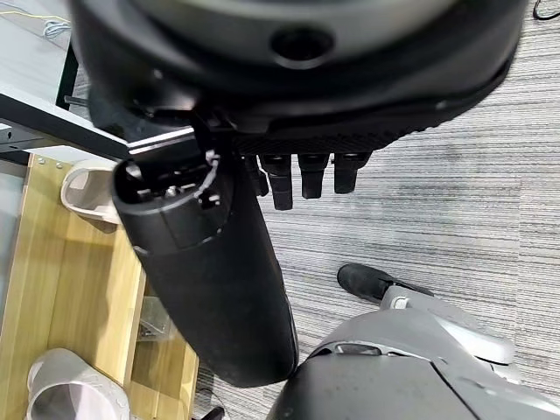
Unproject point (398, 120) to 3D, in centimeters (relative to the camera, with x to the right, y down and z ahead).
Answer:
(2.7, -2.2, 6.0)

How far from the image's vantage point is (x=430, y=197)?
548 mm

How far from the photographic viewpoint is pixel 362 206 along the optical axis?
23.31 inches

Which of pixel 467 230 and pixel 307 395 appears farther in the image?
pixel 467 230

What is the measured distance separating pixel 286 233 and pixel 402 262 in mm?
263

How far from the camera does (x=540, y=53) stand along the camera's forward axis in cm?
51.0

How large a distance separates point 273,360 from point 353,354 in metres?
0.037

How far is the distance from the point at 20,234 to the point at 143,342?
341 mm

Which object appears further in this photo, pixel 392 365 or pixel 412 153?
pixel 412 153

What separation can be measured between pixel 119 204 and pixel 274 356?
0.227ft

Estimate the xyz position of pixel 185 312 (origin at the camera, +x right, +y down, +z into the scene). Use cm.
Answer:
(-2.6, 2.7, 7.3)

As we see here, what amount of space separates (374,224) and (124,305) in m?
0.504

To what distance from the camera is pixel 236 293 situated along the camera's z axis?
73 millimetres

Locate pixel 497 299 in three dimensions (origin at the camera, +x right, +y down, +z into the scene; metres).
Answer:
(0.399, 0.152, 0.487)

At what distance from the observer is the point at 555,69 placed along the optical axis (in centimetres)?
49.8

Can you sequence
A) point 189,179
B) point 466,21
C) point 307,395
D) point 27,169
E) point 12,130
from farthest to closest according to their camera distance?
point 27,169 > point 12,130 > point 307,395 > point 189,179 > point 466,21

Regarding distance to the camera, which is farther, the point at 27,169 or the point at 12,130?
the point at 27,169

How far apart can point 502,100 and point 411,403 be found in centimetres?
67.1

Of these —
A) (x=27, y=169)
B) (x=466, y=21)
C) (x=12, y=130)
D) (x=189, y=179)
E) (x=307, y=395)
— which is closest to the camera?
(x=466, y=21)

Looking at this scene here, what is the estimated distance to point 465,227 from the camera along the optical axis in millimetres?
519

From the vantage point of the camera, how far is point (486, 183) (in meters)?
0.518

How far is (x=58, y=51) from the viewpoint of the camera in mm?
982

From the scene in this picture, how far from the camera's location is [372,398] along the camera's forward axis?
0.080m
